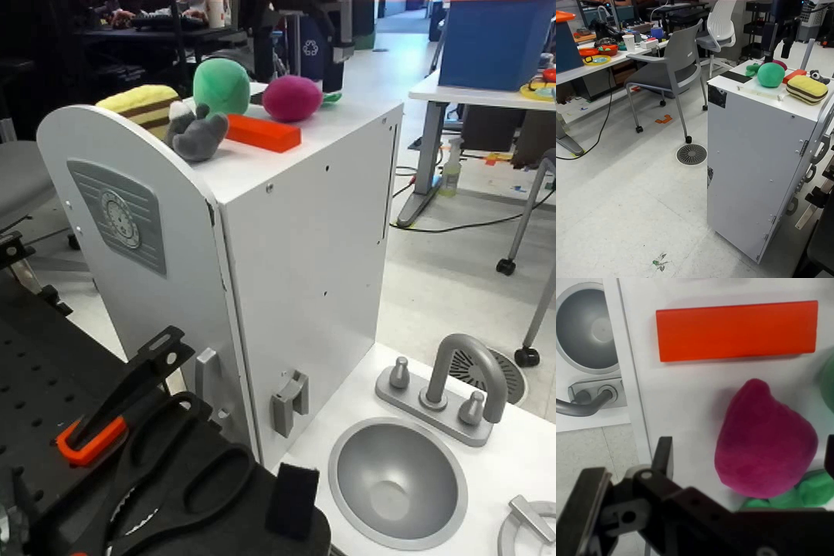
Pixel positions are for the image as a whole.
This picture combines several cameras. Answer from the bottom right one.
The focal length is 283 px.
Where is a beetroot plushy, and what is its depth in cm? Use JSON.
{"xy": [765, 443], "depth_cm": 15.5}
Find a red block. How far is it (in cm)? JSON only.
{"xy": [737, 331], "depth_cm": 16.4}
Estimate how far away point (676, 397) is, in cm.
18.5
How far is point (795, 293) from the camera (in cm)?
17.3
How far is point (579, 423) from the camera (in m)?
0.578
